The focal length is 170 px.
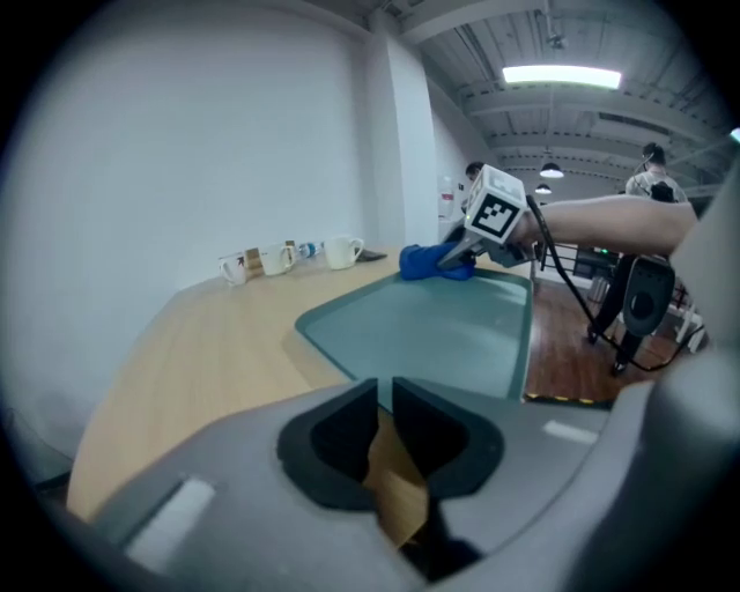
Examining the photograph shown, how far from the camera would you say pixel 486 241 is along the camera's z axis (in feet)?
0.763

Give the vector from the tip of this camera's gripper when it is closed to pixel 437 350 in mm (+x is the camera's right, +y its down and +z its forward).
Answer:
(52, 2, 48)

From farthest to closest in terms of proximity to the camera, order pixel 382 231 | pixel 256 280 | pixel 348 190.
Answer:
pixel 382 231, pixel 348 190, pixel 256 280

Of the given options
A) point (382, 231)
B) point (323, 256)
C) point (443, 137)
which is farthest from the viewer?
point (443, 137)

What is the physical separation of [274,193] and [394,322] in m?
0.954

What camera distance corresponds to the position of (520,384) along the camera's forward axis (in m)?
0.117

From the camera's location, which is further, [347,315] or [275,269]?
[275,269]

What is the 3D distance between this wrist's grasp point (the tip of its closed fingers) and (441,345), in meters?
0.080

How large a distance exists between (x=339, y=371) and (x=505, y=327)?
18.9 cm

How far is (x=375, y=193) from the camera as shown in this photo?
3.864 feet

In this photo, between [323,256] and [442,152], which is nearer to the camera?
[323,256]

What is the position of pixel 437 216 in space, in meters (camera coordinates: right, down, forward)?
(0.524, -0.650, 1.355)

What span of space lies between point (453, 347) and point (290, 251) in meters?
0.533

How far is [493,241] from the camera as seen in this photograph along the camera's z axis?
22.6cm

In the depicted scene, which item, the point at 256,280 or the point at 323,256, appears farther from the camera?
the point at 323,256

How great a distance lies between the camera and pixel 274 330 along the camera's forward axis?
0.218m

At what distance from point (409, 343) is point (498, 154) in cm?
564.1

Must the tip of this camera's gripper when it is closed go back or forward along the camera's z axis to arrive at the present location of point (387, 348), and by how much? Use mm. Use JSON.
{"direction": "forward", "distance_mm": 59}

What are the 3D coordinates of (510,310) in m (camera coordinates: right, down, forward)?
(0.183, 0.023, 0.202)

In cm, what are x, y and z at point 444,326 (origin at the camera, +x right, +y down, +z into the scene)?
(8.0, 3.8, 19.2)

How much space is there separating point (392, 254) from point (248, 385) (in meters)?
0.568

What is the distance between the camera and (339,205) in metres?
1.026

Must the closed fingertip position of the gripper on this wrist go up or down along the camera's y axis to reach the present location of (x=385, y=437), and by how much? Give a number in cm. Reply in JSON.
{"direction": "down", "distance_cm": 5.3}

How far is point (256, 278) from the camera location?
508 millimetres

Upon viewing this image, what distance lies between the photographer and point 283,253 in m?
0.501

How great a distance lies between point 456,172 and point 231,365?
2925mm

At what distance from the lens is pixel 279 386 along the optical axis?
13.1cm
